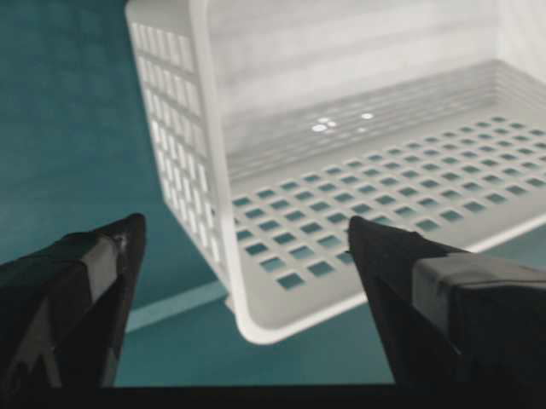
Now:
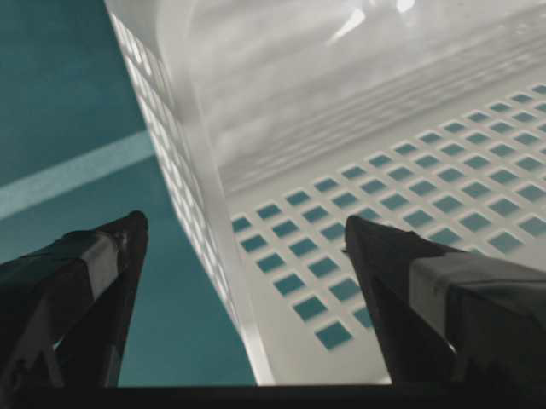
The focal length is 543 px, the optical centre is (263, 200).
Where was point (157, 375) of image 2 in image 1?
out of view
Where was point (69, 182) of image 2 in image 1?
[131, 326]
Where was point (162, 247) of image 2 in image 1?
[183, 374]
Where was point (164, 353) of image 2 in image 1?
out of view
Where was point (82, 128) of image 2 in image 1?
[147, 289]
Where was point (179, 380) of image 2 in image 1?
out of view
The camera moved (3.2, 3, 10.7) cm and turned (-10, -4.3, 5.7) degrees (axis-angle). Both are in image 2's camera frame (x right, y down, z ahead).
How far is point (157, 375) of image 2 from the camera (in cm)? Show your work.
Same point in image 1: out of view, so can't triangulate
Depth by eye ≈ 29.1 cm
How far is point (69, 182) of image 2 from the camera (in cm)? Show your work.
Same point in image 1: (131, 326)
Lens distortion: small
Without the rotation = (131, 326) rotated by (10, 4.3, -5.7) degrees = (184, 238)
Parallax in x = 184 - 69 = 115 px
Pixels from centre = 184 - 263 = -79 px
Depth = (focal length × move right - pixels from centre × move ahead) / parallax = (543 × 3.2 - (-79) × 10.7) / 115 = (1737.6 - (-845.3)) / 115 = 2582.9 / 115 = 22.5 cm
